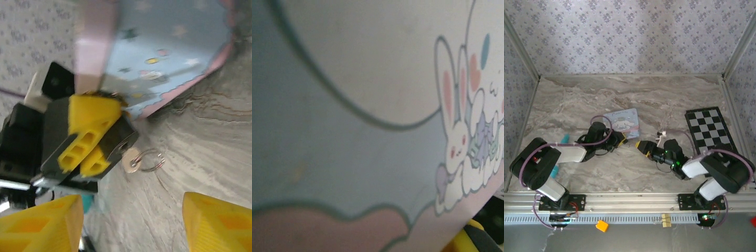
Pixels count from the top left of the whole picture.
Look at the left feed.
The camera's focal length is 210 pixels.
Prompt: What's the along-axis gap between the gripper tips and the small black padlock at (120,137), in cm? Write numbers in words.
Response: Six centimetres

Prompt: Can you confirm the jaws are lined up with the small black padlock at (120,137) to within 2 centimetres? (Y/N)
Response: Y

